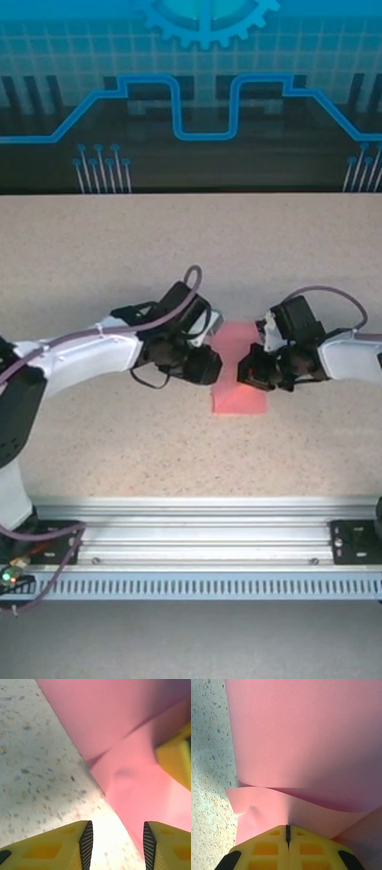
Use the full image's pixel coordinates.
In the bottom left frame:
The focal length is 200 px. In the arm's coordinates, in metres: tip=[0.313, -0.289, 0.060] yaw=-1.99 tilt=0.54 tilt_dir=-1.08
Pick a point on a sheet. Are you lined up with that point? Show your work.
Sheet: pixel (105, 702)
Where the gripper would land: (95, 804)
Error right in the picture: about 0.007 m
Error up in the picture: about 0.069 m
Picture right, in the arm's axes = (cos(yaw), sin(yaw)) = (cos(-1.99), sin(-1.99)) = (-0.407, -0.913)
Picture up, in the arm's axes = (-sin(yaw), cos(yaw)) = (0.913, -0.407)
Move = error right * picture right + error up * picture up = 0.007 * (-0.407, -0.913) + 0.069 * (0.913, -0.407) = (0.060, -0.034) m
Target = tip + move = (0.313, -0.289) + (0.060, -0.034) = (0.373, -0.323) m
Distance to move = sqrt(0.060^2 + (-0.034)^2) = 0.069 m
Lined up (within 0.02 m)? 0.069 >= 0.02, so no
